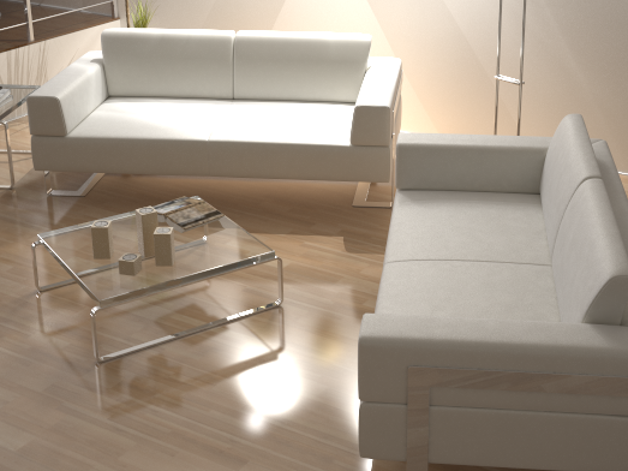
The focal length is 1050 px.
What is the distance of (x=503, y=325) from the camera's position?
3.00 metres

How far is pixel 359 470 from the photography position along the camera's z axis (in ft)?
11.1

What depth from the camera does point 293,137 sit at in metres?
5.06

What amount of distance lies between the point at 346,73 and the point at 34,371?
234 centimetres

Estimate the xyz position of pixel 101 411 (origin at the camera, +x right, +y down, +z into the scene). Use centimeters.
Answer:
(-72, 59, 370)

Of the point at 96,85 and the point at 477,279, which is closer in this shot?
the point at 477,279

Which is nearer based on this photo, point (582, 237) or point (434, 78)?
point (582, 237)

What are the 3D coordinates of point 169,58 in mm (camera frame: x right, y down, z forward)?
(-769, -945, 5584)

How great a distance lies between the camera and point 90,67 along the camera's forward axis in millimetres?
5546

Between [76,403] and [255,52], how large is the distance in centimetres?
240

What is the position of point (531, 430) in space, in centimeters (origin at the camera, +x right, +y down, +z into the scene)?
(61, 54, 300)

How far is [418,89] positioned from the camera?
609 cm

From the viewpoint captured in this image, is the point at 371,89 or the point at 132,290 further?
the point at 371,89

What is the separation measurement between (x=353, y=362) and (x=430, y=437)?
92 centimetres

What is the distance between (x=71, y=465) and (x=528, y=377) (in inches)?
58.4

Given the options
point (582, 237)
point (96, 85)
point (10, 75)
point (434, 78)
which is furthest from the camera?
point (10, 75)

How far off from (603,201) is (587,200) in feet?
0.21

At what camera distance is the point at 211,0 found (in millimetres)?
6687

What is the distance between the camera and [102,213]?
5249mm

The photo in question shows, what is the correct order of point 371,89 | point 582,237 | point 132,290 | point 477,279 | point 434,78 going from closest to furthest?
1. point 582,237
2. point 477,279
3. point 132,290
4. point 371,89
5. point 434,78

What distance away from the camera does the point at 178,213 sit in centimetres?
447

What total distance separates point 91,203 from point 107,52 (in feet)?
2.83

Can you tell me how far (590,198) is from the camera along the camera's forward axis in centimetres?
343
